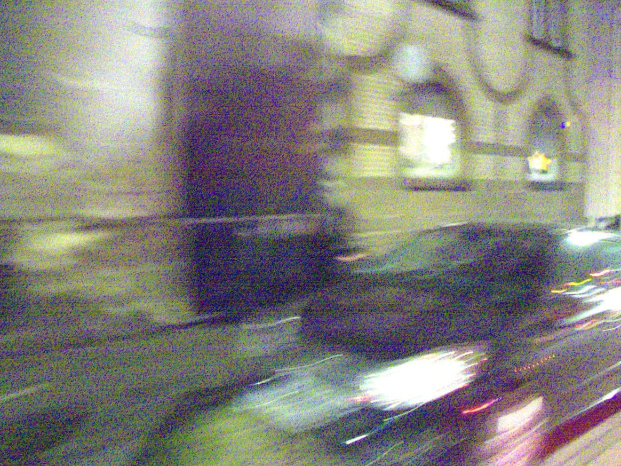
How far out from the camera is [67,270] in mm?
4974

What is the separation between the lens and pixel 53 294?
4899mm

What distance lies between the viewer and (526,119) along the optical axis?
11.4 meters

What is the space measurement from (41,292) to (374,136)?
16.9ft

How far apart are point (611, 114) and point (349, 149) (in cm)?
1206

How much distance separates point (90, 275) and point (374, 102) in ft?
16.0

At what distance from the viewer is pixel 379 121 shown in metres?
8.17

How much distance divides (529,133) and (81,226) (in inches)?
382

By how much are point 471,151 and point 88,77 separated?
714cm

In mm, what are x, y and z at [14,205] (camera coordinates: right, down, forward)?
(-2714, -241, 4712)

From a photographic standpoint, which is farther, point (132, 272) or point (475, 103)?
point (475, 103)

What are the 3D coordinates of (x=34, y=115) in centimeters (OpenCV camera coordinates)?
(-259, -106, 480)

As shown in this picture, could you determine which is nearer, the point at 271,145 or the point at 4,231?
the point at 4,231

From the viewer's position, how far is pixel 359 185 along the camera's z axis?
7937mm

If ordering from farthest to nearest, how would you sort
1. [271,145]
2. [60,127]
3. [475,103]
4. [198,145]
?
1. [198,145]
2. [475,103]
3. [271,145]
4. [60,127]

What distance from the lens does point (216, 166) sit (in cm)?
1022

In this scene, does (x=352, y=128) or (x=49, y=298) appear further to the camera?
(x=352, y=128)

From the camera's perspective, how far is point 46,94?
15.9 ft

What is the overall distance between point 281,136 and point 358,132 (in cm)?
148

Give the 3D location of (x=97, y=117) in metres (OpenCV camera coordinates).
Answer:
(-2.15, -1.12, 5.21)

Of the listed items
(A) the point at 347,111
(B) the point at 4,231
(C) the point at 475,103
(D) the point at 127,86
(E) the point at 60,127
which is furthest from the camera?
(C) the point at 475,103

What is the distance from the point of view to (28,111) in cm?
487

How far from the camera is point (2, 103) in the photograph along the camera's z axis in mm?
4786
